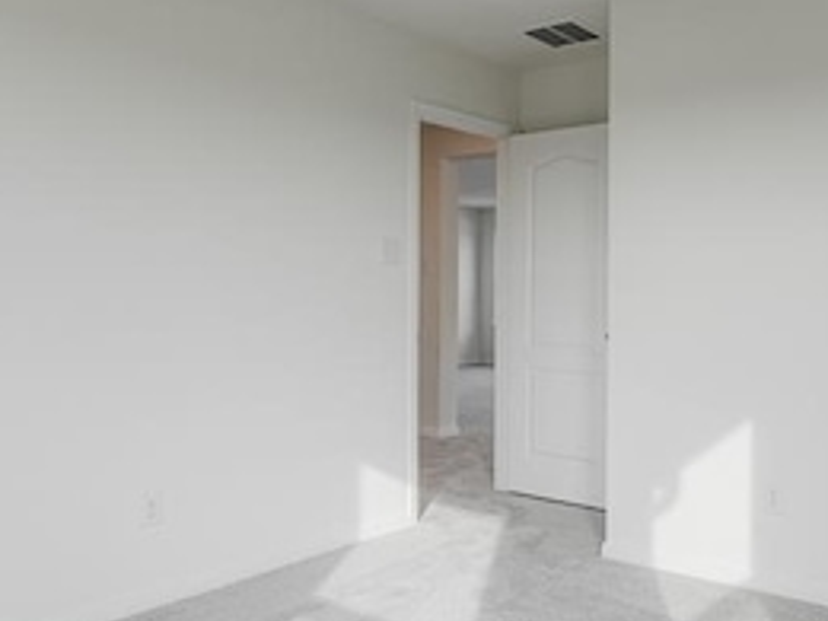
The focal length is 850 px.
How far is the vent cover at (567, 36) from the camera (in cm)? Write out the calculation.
Edges: (525, 34), (599, 37)
Real size ≈ 37.9 cm
Size in the image = √((599 − 525)² + (37 − 34)²) = 74 px
Depth = focal length × real size ÷ size in the image = 850 × 37.9 ÷ 74 = 435.3 cm
